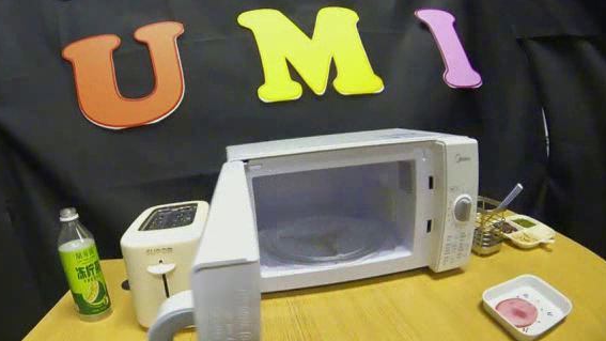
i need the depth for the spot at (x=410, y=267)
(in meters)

0.543

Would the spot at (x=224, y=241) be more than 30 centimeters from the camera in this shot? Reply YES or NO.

NO

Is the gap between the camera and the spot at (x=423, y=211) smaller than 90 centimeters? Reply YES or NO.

YES

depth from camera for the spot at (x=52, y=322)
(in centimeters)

36.8

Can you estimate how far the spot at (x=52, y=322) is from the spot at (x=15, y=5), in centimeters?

90.5

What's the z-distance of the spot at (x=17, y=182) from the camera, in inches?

23.7

